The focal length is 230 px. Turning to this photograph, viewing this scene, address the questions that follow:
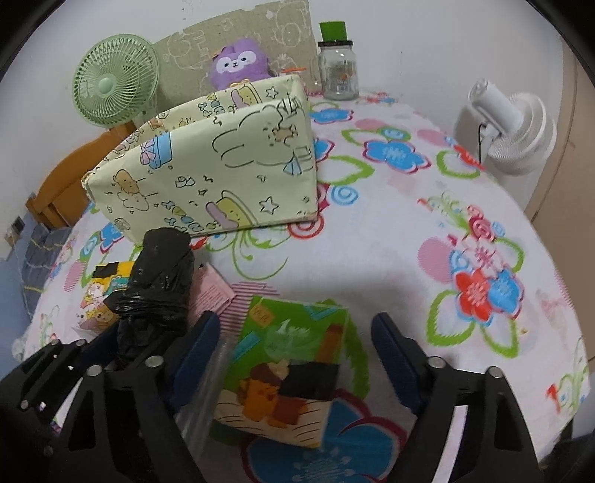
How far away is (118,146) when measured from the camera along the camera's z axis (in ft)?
0.546

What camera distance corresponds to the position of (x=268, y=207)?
16.2 cm

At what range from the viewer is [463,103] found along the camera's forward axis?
0.447 metres

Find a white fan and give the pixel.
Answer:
(513, 126)

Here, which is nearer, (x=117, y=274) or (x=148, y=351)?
(x=148, y=351)

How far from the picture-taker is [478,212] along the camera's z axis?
0.518 ft

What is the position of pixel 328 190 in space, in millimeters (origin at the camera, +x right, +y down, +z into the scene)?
(29, -58, 202)

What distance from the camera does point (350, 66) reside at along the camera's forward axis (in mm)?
332

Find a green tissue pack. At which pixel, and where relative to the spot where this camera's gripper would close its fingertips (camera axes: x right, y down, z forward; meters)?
(294, 357), offset (-0.002, 0.010, -0.033)

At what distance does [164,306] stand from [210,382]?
5.2 centimetres

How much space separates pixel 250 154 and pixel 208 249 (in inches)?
3.55

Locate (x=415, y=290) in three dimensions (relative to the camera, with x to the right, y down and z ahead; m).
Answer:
(0.075, 0.023, 0.129)

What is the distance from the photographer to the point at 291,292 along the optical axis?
0.475 feet

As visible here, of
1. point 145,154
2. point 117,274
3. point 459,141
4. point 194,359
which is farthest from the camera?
point 459,141

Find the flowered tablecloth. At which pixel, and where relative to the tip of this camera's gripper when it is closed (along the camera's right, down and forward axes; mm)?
(391,237), offset (69, -49, 28)

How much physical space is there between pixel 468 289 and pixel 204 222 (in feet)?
0.663

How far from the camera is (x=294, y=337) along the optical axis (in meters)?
0.103

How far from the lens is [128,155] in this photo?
11.7 centimetres

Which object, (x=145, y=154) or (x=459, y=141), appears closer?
(x=145, y=154)
